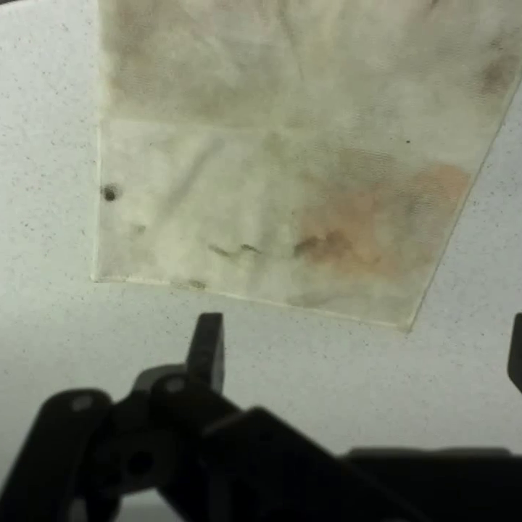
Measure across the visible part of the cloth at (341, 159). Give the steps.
Physical size ≈ 29.2 cm
Edge pixels: (101, 154), (480, 163)
Apparent size = √((480 − 101)² + (163 − 154)²) = 379 px
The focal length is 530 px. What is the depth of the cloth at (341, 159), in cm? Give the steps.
Depth = focal length × physical size / apparent size = 530 × 29.2 / 379 = 40.8 cm
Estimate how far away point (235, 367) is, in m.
0.543
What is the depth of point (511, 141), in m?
0.384
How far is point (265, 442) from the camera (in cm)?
9.0
